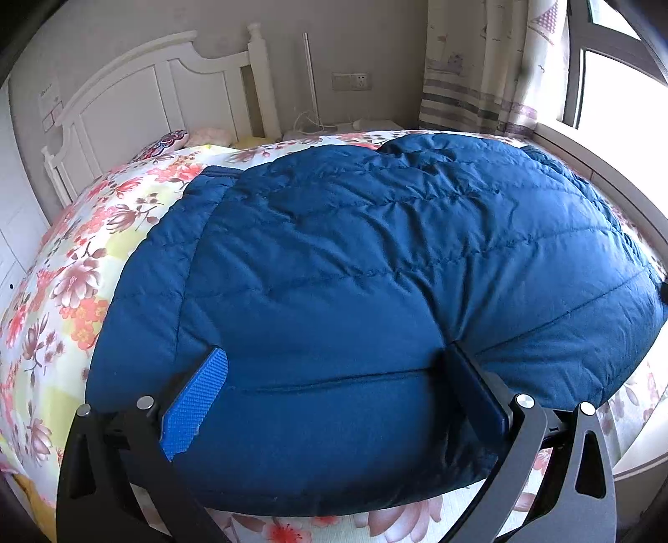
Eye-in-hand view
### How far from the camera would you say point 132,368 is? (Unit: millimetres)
100 millimetres

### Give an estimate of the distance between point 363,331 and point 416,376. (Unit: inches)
1.3 inches

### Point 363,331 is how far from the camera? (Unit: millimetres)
119 millimetres

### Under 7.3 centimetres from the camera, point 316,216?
No

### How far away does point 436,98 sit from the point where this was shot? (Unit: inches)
29.5 inches

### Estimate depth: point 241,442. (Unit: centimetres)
9.1 centimetres

